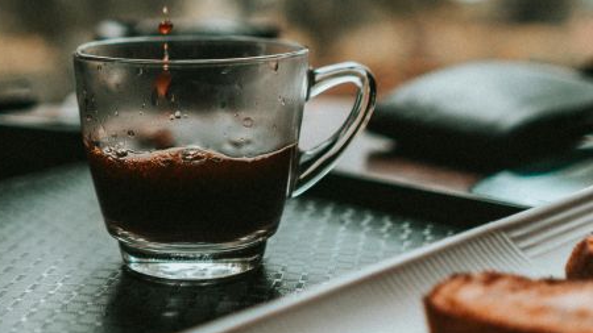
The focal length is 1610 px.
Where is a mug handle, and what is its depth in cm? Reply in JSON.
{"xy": [347, 128], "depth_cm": 56.6}
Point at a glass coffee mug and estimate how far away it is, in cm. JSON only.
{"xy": [203, 146], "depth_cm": 52.7}
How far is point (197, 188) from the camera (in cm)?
52.0
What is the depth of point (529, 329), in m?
0.462
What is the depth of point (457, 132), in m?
0.699
